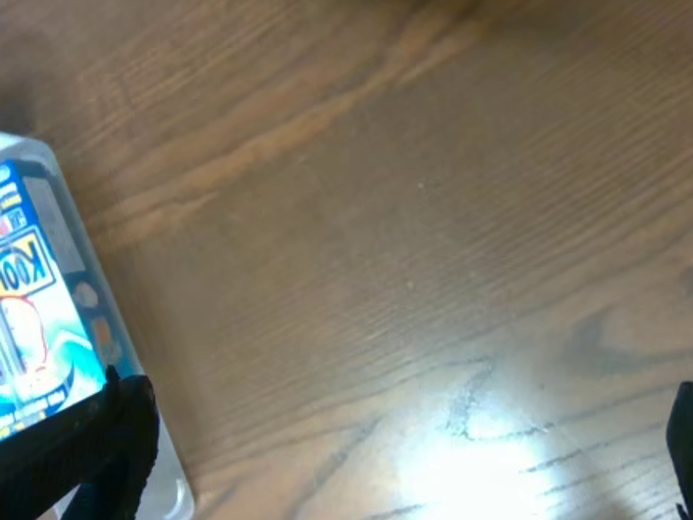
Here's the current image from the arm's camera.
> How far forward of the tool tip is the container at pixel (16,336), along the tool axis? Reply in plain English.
Ignoring sideways offset, the container at pixel (16,336) is ahead of the fingertips along the gripper's pointing direction by 20.7 cm.
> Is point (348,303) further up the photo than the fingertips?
Yes.
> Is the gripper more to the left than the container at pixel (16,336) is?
No
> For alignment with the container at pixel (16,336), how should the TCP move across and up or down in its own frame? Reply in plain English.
The in-plane displacement from the gripper axis to the container at pixel (16,336) amounts to 26.3 cm left and 13.4 cm down.
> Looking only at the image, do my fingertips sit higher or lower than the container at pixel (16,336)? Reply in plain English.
The fingertips are lower in the image.
